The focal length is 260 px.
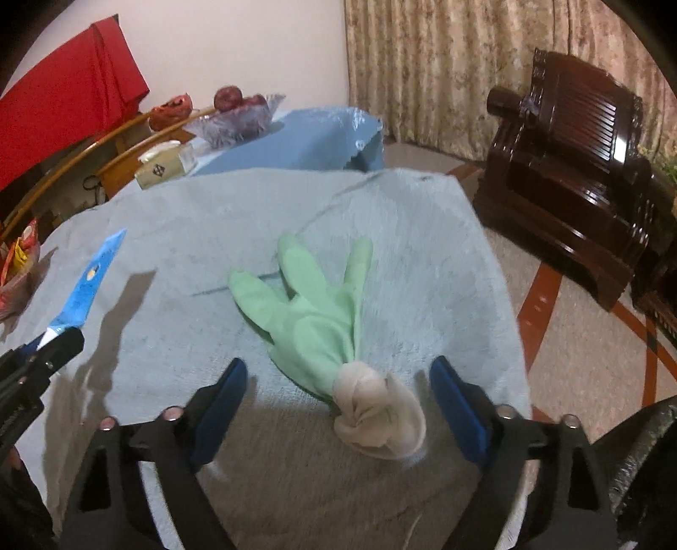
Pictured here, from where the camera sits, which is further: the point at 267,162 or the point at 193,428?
the point at 267,162

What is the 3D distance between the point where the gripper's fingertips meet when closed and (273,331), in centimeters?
3.8

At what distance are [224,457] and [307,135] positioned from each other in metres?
0.554

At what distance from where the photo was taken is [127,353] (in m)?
0.153

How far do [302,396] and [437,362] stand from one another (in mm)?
72

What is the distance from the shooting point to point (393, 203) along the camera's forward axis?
231mm

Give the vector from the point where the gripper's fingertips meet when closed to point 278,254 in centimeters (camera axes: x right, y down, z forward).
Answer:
(-4.5, -6.2, 5.7)

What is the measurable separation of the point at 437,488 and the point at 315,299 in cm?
11.5

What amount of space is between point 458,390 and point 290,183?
0.924ft

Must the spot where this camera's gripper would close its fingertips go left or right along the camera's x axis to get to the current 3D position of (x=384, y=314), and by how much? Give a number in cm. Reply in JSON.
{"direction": "right", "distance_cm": 2.6}

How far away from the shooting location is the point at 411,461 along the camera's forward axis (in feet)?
0.316

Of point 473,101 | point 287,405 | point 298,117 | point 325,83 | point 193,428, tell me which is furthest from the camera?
point 325,83

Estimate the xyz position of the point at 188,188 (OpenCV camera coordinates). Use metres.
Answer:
(-0.236, -0.158, 0.337)

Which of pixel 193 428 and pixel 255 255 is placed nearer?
pixel 193 428

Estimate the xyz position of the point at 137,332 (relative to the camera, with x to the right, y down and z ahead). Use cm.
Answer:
(-16.7, 3.6, 16.6)

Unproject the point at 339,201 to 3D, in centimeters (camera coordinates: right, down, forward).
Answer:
(0.0, -8.5, 24.4)

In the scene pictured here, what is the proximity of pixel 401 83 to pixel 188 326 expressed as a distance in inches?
85.18

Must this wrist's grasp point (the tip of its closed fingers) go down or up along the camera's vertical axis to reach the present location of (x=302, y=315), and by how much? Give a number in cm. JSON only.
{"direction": "up", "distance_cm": 2.3}

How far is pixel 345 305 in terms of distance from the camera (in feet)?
0.436

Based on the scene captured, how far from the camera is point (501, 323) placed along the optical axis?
0.403ft

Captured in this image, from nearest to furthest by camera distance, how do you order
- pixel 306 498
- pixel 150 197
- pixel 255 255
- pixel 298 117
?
pixel 306 498
pixel 255 255
pixel 150 197
pixel 298 117

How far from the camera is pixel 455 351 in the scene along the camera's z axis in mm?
125

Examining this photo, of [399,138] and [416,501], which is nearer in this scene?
[416,501]

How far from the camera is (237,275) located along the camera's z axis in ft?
0.564

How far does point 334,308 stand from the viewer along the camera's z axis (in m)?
0.134

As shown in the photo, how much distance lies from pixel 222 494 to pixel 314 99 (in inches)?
90.46

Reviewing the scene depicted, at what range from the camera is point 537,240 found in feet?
3.041
